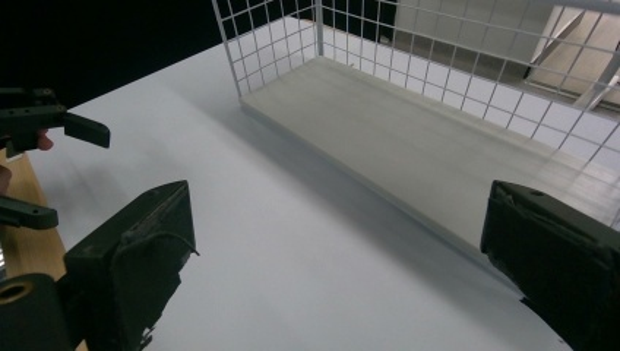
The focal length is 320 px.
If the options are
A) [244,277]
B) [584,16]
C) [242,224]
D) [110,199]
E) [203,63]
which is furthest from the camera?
[584,16]

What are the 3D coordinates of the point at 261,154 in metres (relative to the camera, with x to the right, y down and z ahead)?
(-0.055, -0.024, 0.363)

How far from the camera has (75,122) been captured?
0.952 feet

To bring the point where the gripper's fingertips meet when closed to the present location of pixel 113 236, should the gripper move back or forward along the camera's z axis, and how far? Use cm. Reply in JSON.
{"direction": "back", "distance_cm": 4.9}

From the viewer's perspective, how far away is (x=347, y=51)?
0.455 meters

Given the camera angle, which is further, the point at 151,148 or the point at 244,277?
the point at 151,148

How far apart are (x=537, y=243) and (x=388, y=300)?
18.4 cm

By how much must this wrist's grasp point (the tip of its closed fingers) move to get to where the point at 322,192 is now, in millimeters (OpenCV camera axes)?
(4, 11, 205)

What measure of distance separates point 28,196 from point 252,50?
1.214 feet

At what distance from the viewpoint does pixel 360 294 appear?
245 mm

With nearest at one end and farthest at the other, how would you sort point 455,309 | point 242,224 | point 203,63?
point 455,309
point 242,224
point 203,63

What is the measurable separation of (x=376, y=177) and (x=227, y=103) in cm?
24.5

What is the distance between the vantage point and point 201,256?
0.924ft

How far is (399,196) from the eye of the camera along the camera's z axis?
0.285 m

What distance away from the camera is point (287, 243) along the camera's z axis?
28.2 centimetres

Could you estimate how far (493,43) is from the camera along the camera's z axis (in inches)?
64.11

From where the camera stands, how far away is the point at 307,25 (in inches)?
22.88

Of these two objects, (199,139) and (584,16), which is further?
(584,16)

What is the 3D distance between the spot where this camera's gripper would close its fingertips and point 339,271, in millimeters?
165

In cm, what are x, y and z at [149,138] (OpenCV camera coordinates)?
(-20.3, -4.7, 40.2)

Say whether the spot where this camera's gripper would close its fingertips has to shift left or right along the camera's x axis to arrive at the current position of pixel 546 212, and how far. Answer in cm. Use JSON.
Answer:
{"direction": "right", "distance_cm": 4.5}

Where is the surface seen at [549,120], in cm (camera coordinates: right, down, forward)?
(26.9, -6.1, 35.4)

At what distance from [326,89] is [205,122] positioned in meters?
0.163

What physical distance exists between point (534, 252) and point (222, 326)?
0.737 ft

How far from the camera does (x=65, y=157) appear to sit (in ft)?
1.279

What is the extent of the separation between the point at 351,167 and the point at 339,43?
293mm

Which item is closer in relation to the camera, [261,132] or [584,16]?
[261,132]
